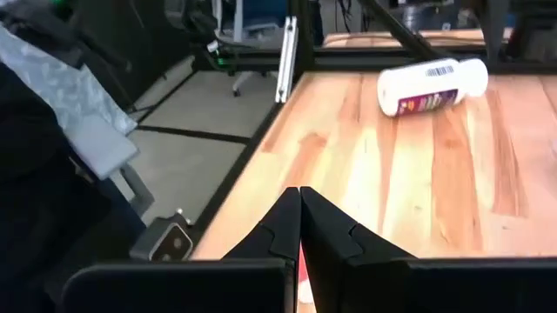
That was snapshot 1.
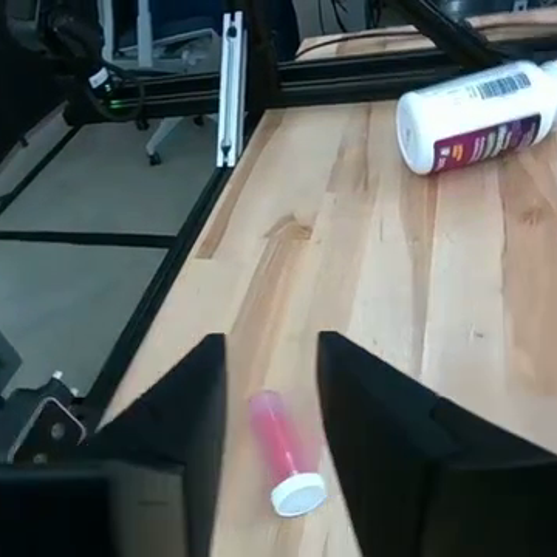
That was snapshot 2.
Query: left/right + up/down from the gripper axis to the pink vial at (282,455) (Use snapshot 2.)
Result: right by 1.4 centimetres, then down by 12.0 centimetres
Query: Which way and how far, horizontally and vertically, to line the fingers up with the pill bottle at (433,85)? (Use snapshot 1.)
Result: right by 19.7 centimetres, then up by 1.1 centimetres
